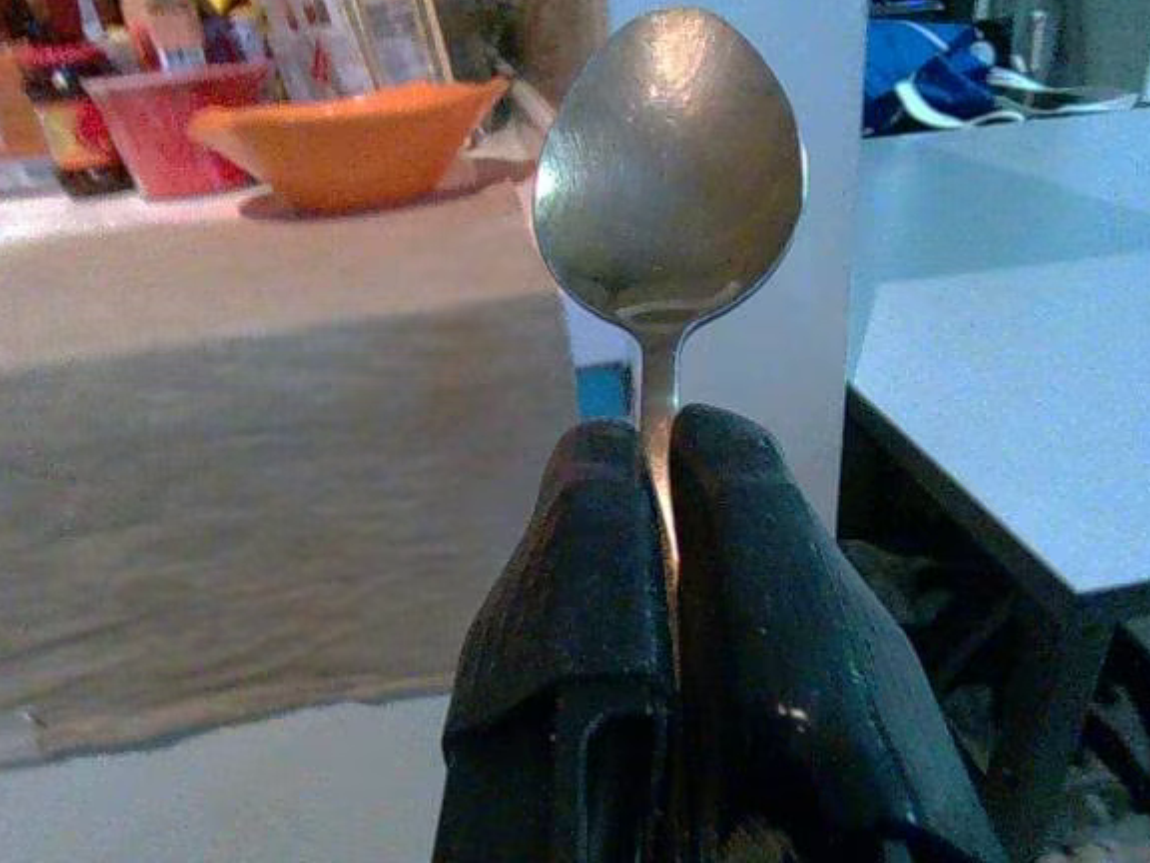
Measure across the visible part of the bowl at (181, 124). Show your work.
True size ≈ 7.9 cm
Endpoints: (176, 73), (189, 194)
Size in the image = √((189 − 176)² + (194 − 73)²) = 122 px
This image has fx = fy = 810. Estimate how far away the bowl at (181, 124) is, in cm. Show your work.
Distance = focal length × true size / size in the image = 810 × 7.9 / 122 = 52.5 cm
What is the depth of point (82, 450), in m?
0.297
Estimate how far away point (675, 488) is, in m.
0.087
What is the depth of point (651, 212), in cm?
12.0
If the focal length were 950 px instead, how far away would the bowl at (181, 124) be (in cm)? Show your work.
Distance = focal length × true size / size in the image = 950 × 7.9 / 122 = 61.5 cm
